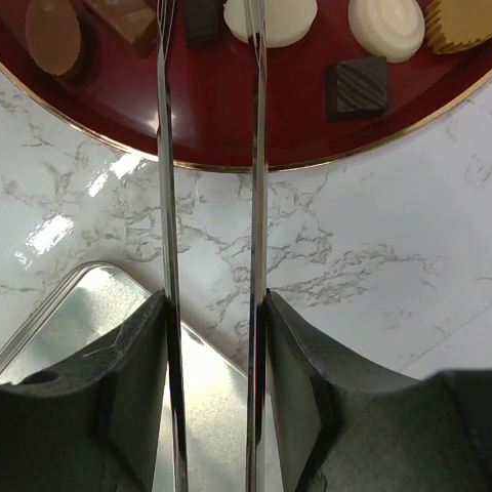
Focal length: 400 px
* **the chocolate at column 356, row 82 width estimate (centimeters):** 2.6
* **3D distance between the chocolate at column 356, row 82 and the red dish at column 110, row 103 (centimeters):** 11.5
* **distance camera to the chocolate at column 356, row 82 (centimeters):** 17.6
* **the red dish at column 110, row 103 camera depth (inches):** 7.6
